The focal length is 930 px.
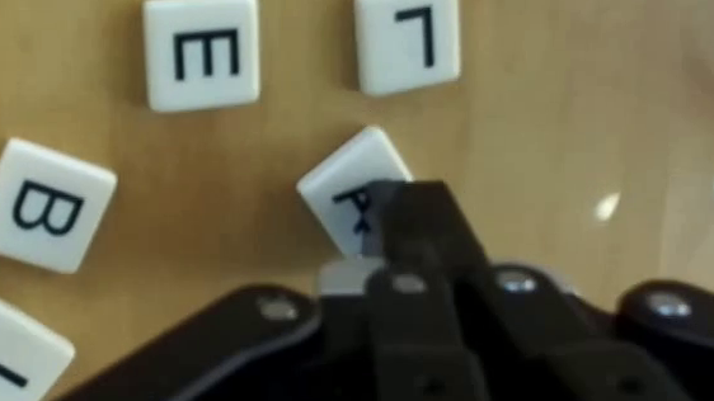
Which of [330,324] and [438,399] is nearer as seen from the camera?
[438,399]

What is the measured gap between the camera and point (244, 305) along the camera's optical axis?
12.1 centimetres

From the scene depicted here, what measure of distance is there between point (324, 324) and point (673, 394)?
45 mm

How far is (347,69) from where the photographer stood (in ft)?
0.546

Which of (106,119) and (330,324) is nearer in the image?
(330,324)

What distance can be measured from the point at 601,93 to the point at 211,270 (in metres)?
0.087

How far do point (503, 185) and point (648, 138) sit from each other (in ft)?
0.116

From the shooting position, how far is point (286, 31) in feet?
0.520

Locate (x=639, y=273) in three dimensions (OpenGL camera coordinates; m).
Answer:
(0.061, -0.016, -0.216)

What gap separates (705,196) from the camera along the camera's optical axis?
217mm

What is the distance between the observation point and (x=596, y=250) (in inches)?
8.18

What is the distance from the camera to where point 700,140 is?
21.0cm

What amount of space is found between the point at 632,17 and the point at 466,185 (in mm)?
47

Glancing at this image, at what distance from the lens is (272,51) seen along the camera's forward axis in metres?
0.159

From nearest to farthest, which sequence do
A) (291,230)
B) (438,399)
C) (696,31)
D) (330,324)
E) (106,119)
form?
(438,399) → (330,324) → (106,119) → (291,230) → (696,31)

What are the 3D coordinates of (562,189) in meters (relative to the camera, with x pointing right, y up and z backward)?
(0.041, 0.003, -0.198)

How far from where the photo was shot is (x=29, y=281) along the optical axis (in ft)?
0.502

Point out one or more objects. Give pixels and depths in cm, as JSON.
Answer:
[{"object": "tile", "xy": [351, 184], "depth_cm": 17.3}]
